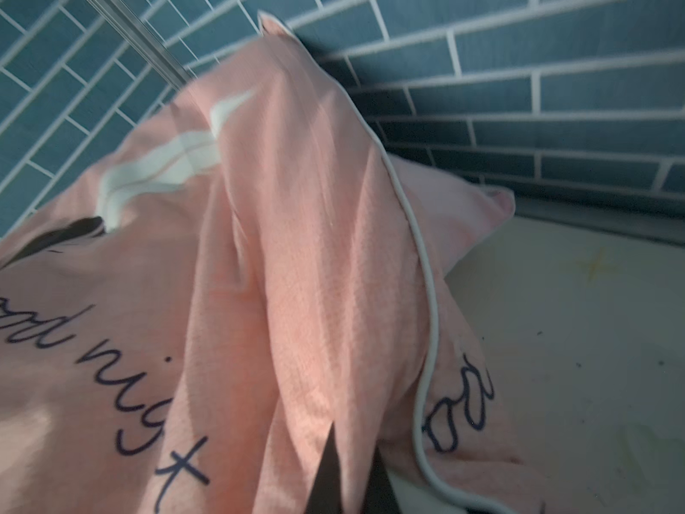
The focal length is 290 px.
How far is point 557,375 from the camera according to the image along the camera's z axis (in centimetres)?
24.2

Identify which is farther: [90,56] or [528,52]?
[90,56]

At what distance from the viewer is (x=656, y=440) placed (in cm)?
19.9

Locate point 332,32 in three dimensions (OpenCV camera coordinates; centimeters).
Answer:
(-1.0, -21.1, 29.6)

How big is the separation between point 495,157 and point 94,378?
376mm

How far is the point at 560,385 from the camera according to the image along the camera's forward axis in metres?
0.238

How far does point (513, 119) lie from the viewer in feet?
0.886

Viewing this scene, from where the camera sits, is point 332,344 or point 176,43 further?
point 176,43

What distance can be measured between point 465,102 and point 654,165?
158 millimetres

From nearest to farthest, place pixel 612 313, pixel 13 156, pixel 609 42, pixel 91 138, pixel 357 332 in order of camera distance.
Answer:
pixel 357 332 → pixel 609 42 → pixel 612 313 → pixel 13 156 → pixel 91 138

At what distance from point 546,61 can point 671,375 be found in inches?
9.17

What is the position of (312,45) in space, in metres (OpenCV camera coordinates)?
(-0.034, -0.219, 0.326)

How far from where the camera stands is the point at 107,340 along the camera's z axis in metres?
0.155

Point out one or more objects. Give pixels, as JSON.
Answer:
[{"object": "white piping", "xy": [432, 314]}]

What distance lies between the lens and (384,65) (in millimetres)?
296

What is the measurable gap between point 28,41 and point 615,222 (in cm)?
81.0

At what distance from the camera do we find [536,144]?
0.279 metres

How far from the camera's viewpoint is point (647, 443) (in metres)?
0.200
